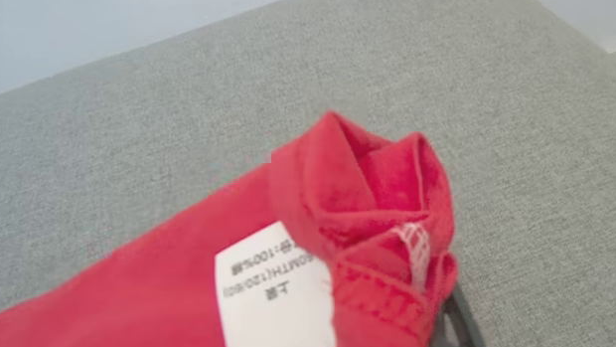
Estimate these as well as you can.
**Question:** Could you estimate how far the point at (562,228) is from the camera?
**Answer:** 7.0 in

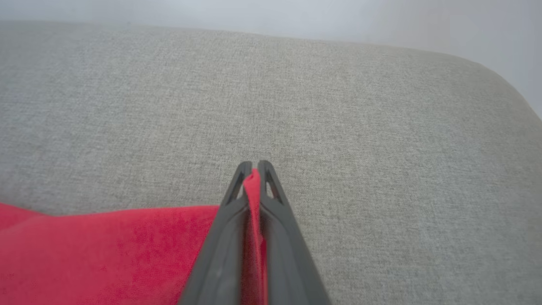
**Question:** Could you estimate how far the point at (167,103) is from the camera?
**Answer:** 6.8 in

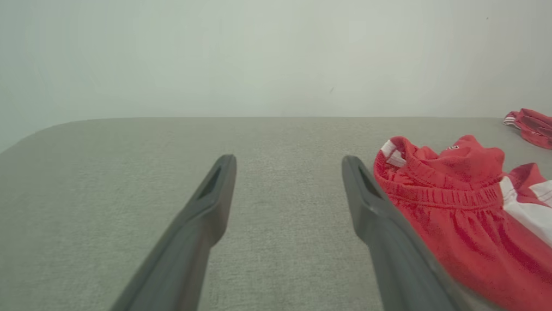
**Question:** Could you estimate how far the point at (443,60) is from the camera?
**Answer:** 26.3 in

